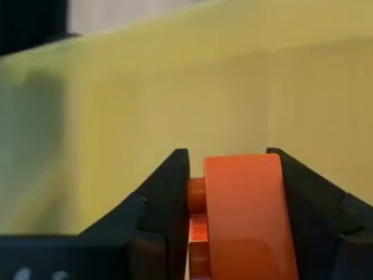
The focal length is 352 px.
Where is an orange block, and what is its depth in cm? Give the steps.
Location: (244, 215)
Edges: (208, 229), (289, 224)
Size in the image = sqrt((289 - 208)^2 + (229 - 224)^2) = 81 px
True size: about 1.8 cm
Distance = focal length * true size / size in the image = 352 * 1.8 / 81 = 7.8 cm
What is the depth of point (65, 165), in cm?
27.7
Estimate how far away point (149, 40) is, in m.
0.241
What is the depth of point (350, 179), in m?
0.161
